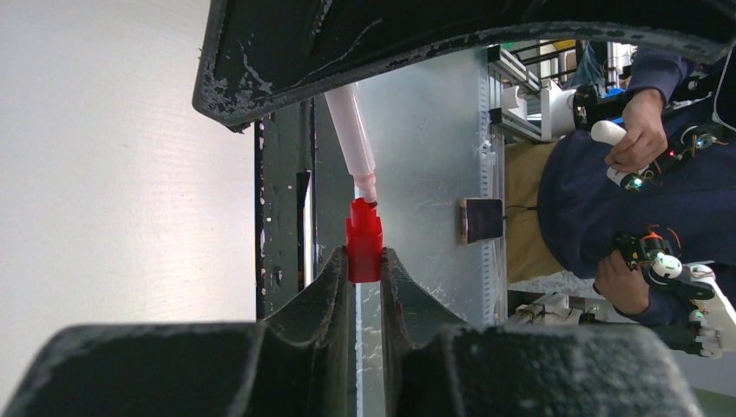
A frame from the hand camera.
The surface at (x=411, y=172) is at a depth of 512mm.
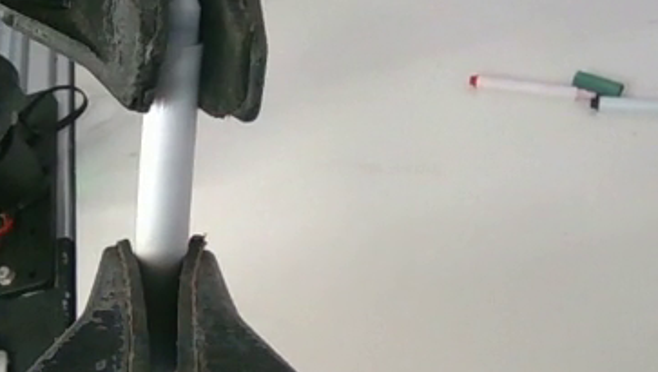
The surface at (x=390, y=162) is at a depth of 577mm.
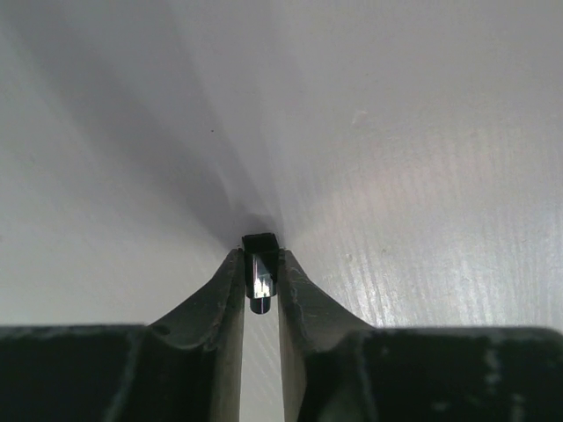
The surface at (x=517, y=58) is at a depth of 119mm.
